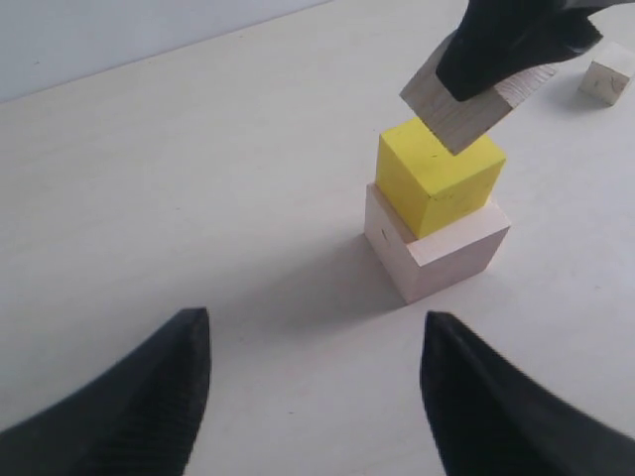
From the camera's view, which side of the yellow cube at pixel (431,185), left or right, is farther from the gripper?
right
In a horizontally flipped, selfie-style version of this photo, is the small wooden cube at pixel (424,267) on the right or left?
left
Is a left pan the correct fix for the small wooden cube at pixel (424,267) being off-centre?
no
